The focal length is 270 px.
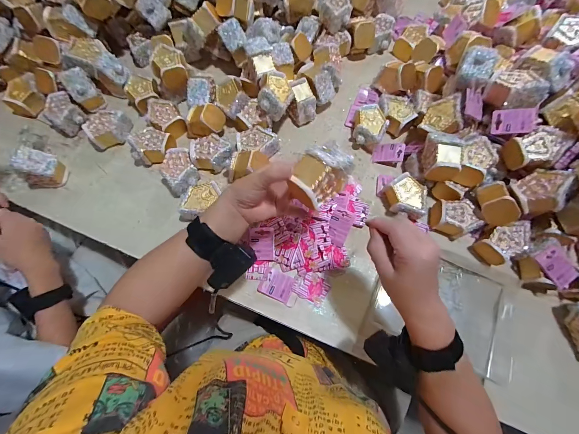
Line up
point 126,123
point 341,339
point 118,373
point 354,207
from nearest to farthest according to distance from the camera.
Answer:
1. point 118,373
2. point 341,339
3. point 354,207
4. point 126,123

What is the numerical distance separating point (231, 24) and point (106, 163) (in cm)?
38.9

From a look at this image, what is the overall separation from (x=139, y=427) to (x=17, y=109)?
0.723 metres

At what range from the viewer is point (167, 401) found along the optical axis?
259 mm

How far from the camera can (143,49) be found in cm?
62.6

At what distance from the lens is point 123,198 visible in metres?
0.547

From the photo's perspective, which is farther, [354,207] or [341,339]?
[354,207]

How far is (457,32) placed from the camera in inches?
22.14

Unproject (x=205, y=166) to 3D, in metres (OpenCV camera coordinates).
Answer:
(-0.170, -0.101, 0.540)

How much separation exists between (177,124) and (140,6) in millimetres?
255

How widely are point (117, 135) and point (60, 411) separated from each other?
0.506 m

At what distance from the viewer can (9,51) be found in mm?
563

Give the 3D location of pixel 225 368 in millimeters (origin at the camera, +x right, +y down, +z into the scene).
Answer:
(-72, 172, 304)

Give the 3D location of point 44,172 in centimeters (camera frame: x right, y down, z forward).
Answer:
(-46.1, -8.3, 50.4)

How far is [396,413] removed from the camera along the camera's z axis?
529 millimetres

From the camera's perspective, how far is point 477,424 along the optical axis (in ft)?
0.958

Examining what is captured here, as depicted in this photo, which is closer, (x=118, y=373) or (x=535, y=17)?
(x=118, y=373)

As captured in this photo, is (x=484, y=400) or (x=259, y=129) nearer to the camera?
(x=484, y=400)

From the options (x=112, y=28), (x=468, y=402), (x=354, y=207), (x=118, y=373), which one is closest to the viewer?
(x=118, y=373)

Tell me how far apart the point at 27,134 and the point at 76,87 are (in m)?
0.166

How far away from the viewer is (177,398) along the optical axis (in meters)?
0.268

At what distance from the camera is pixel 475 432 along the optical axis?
29.1cm

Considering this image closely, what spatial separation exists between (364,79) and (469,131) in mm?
260
